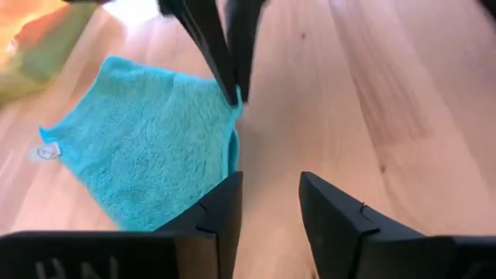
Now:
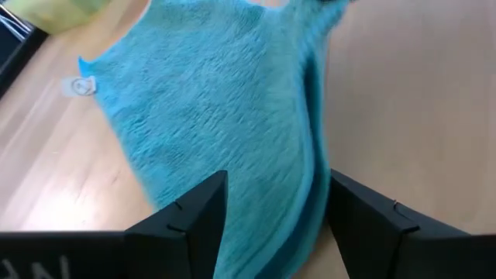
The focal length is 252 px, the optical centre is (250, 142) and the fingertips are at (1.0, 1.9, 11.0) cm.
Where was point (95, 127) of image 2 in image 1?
[66, 183]
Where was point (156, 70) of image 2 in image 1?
[111, 131]
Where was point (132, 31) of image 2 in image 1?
[85, 99]
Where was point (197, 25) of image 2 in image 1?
[138, 93]
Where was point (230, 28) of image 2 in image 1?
[162, 94]
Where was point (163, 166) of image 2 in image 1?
[127, 201]
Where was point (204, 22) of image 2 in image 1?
[142, 90]
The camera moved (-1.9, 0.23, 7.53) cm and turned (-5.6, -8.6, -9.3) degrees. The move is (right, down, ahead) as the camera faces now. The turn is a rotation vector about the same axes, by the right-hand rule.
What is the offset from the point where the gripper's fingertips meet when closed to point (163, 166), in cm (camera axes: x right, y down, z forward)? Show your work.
In image 1: (127, 201)
Lens distortion: small
Without the rotation = (127, 201) rotated by (5.6, 8.6, 9.3) degrees = (167, 157)
Disparity in y = 157 − 166 = -9 px, too small to triangulate
Estimated depth ≈ 15.7 cm
Right of the camera = (x − centre x) × depth / focal length = (163 − 250) × 15.7 / 252 = -5.4 cm
Down from the camera = (y − centre y) × depth / focal length = (166 − 142) × 15.7 / 252 = 1.5 cm
From the fingertips = (right, down, depth) − fingertips = (-5.4, 1.5, 15.7) − (1.0, 1.9, 11.0) = (-6.4, -0.4, 4.7) cm
If I closed now, would that point be between the fingertips? no
